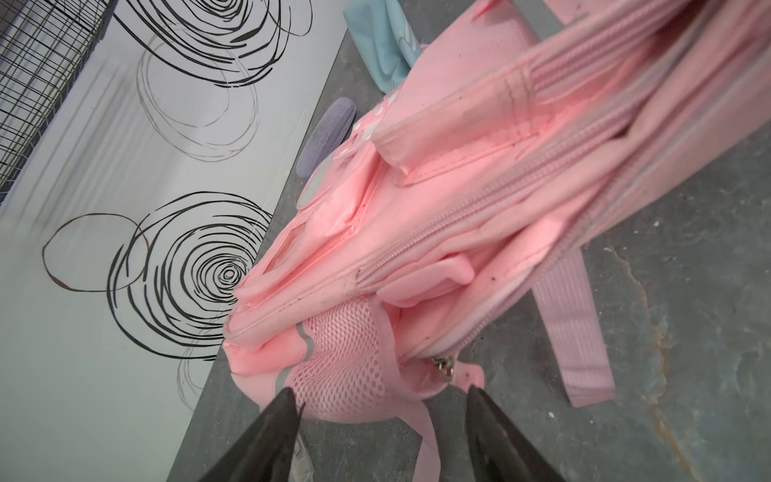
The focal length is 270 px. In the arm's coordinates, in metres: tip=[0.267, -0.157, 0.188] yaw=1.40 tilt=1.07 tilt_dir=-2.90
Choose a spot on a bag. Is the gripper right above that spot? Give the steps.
Bag: pixel (526, 139)
Spot straight below the gripper: (405, 399)
Offset right in the picture ≈ 0.065 m
Offset up in the picture ≈ 0.087 m
Picture right, in the arm's axes = (cos(yaw), sin(yaw)) = (cos(1.40), sin(1.40)) = (0.170, 0.985)
Picture up, in the arm's axes = (-sin(yaw), cos(yaw)) = (-0.985, 0.170)
Move = offset right × picture right + offset up × picture up = 0.065 × (0.170, 0.985) + 0.087 × (-0.985, 0.170) = (-0.075, 0.079) m
Target = tip + move = (0.267, -0.157) + (-0.075, 0.079) = (0.192, -0.078) m
Length of the move = √((-0.075)² + 0.079²) = 0.109 m
Lined up (within 0.02 m)? 0.109 ≥ 0.02, so no
